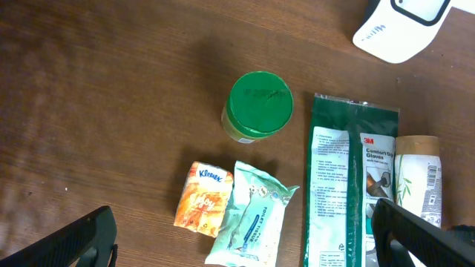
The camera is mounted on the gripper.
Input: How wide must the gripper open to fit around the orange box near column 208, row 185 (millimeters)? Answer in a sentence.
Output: Side to side, the width of the orange box near column 208, row 185 is about 51 millimeters.
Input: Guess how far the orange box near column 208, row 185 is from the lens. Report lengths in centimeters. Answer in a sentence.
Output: From the viewpoint of this photo, the orange box near column 208, row 185 is 27.6 centimeters away.
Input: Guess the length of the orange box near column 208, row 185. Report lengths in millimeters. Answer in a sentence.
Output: Based on the photo, the length of the orange box near column 208, row 185 is estimated at 75 millimeters.
